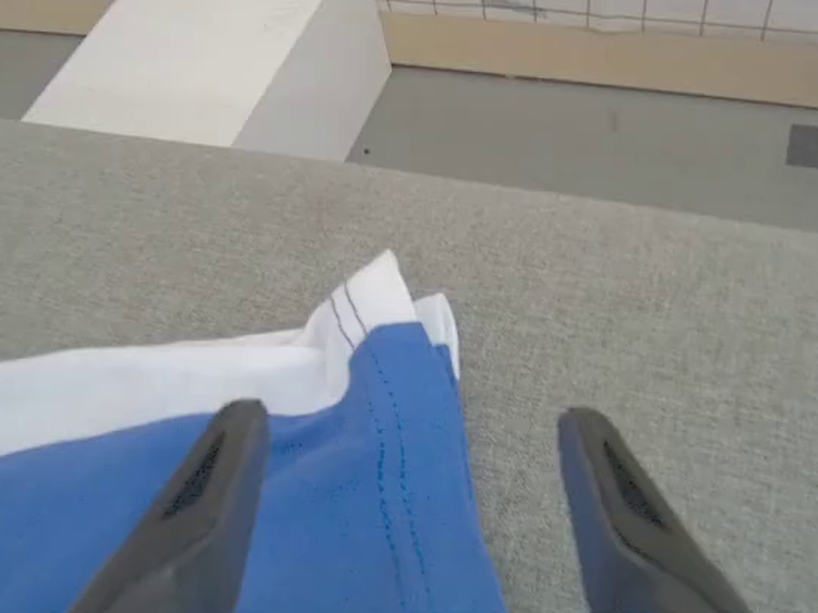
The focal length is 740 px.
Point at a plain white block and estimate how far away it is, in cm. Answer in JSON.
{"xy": [222, 45], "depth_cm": 64.3}
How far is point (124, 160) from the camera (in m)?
0.26
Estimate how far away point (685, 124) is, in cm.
68.3
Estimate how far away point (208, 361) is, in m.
0.18
